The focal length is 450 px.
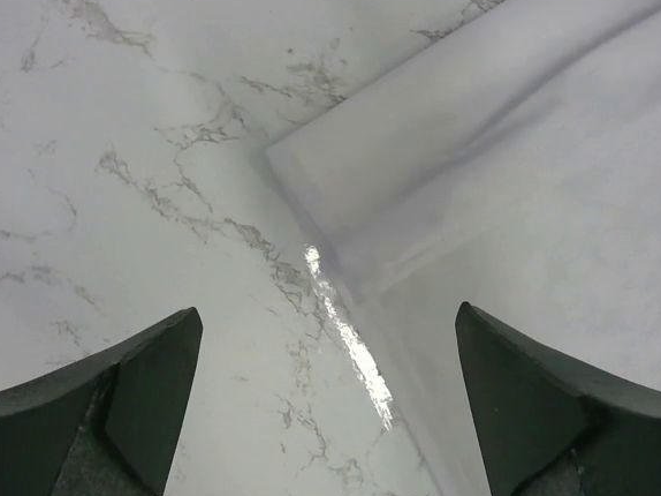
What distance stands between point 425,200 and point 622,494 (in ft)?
0.694

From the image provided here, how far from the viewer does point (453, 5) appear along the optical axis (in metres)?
0.250

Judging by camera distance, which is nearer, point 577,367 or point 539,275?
point 577,367

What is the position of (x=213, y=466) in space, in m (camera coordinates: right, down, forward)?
(-0.079, 0.148, 0.300)

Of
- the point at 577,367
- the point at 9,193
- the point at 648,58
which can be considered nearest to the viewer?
the point at 577,367

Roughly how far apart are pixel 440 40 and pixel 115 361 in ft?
0.774

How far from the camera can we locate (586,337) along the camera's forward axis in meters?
0.272

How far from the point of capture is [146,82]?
10.50 inches

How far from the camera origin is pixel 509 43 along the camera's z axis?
251 mm

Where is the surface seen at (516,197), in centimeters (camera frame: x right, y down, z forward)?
(10.8, -2.9, 26.3)

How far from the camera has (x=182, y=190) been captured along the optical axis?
0.275 metres

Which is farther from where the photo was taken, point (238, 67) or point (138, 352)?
point (238, 67)

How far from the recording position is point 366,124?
0.262 metres

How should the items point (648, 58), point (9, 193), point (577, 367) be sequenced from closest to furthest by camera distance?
point (577, 367)
point (648, 58)
point (9, 193)

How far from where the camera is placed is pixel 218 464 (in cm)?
29.9

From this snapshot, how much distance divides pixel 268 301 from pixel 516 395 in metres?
0.197

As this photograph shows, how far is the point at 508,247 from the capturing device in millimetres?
267

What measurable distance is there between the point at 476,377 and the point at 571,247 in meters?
0.172

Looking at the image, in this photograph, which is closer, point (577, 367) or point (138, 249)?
point (577, 367)

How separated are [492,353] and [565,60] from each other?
207 millimetres

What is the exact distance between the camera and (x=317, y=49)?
258 millimetres

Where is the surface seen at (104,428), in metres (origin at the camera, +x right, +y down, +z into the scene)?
(-0.044, 0.035, 0.086)

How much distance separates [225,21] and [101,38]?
74 mm
